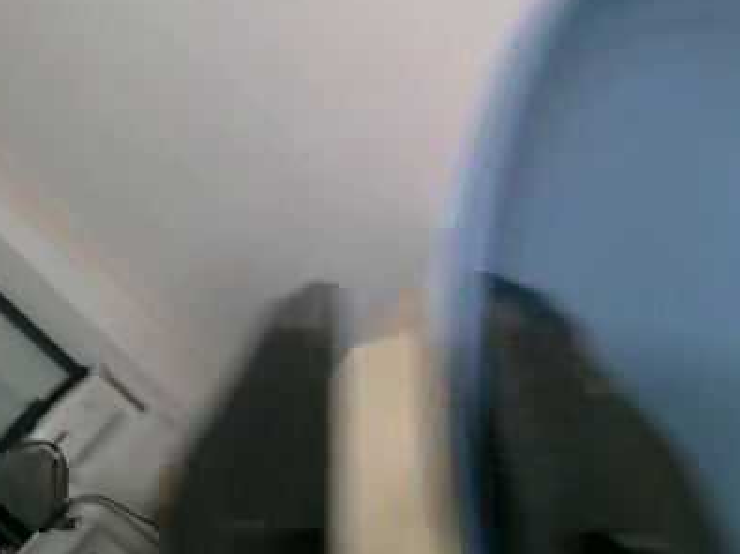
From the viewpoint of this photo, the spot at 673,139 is 139 mm away.
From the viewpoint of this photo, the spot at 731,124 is 148 mm away.
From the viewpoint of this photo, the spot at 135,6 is 889 mm away.
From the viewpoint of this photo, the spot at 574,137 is 125 mm away.
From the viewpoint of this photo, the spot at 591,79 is 128 mm away.
